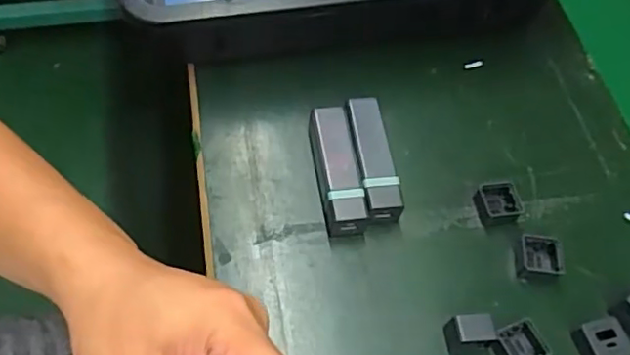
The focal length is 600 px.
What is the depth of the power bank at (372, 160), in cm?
42.9
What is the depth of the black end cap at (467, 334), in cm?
36.7
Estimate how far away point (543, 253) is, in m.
0.393
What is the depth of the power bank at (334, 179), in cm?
42.4
